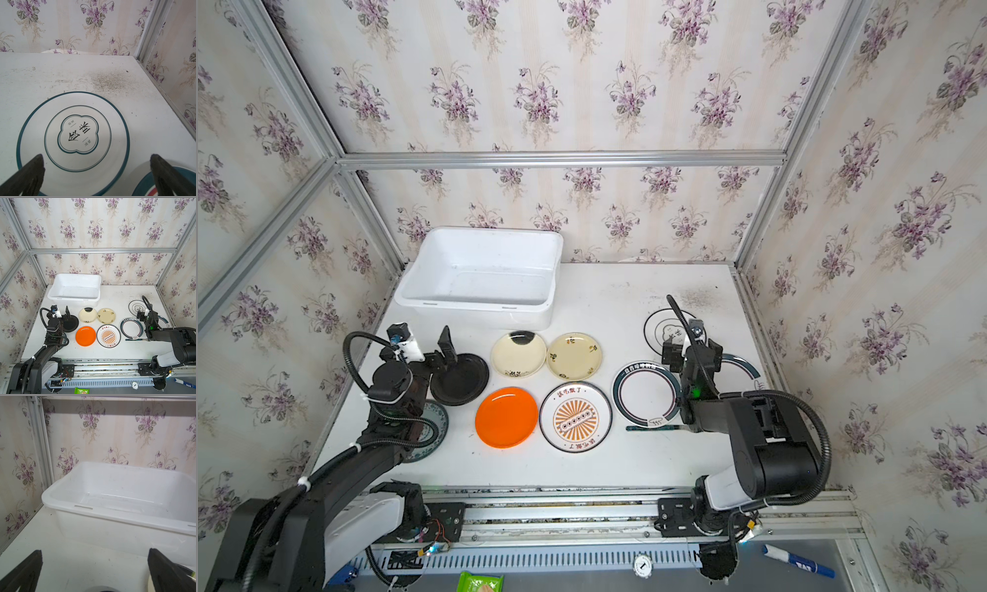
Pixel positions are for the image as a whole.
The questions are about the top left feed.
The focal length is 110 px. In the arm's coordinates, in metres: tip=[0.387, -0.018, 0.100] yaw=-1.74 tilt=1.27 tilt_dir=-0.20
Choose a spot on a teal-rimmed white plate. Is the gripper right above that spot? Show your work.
Teal-rimmed white plate: pixel (73, 132)
Going straight down, the gripper lands at: (89, 182)
Error right in the image ≈ -0.032 m
Error up in the image ≈ 0.071 m
Image right, in the arm's axes = (cos(yaw), sin(yaw)) = (cos(-1.74), sin(-1.74)) = (-0.168, -0.986)
Image up, in the arm's axes = (-sin(yaw), cos(yaw)) = (0.986, -0.168)
Move = error right * image right + error up * image up = -0.032 * (-0.168, -0.986) + 0.071 * (0.986, -0.168) = (0.075, 0.020) m
Target = tip + move = (0.387, -0.018) + (0.075, 0.020) = (0.462, 0.002) m
Length of the move = sqrt(0.075^2 + 0.020^2) = 0.078 m
Lined up (within 0.02 m)? 0.078 >= 0.02, so no
